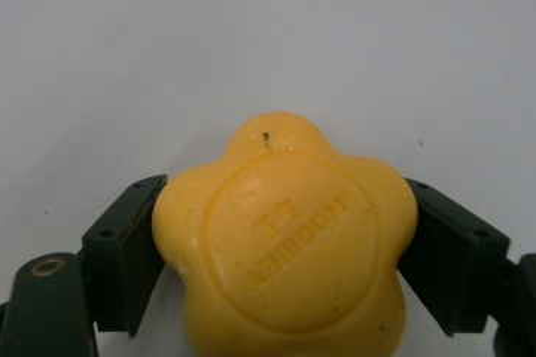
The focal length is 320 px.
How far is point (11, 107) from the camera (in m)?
0.117
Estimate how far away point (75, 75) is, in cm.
12.0
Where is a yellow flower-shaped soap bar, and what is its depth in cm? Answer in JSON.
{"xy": [286, 219], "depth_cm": 6.3}
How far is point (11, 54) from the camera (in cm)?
12.3
